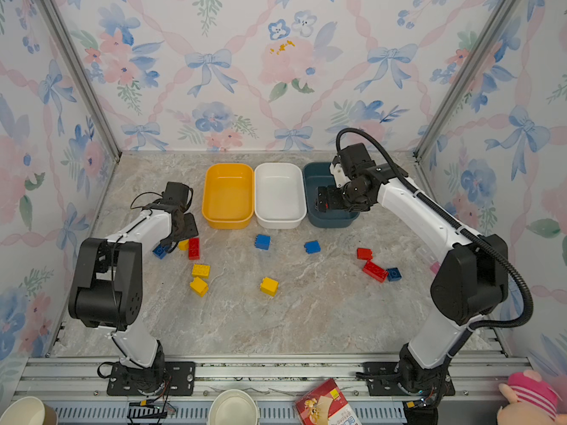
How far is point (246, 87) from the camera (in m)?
1.053
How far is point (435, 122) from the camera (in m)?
1.135
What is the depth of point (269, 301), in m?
0.879
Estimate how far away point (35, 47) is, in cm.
81.1
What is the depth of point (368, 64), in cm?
99.3
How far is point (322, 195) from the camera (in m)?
0.824
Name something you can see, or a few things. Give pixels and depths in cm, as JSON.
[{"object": "white plastic bin", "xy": [280, 202], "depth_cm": 107.7}, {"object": "small red lego brick", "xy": [361, 254], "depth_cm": 96.3}, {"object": "aluminium rail frame", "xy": [278, 386], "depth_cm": 75.2}, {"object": "pink plush toy", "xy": [525, 393], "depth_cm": 68.5}]
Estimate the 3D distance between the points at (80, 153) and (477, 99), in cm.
124.7
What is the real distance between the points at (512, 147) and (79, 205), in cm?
124.5
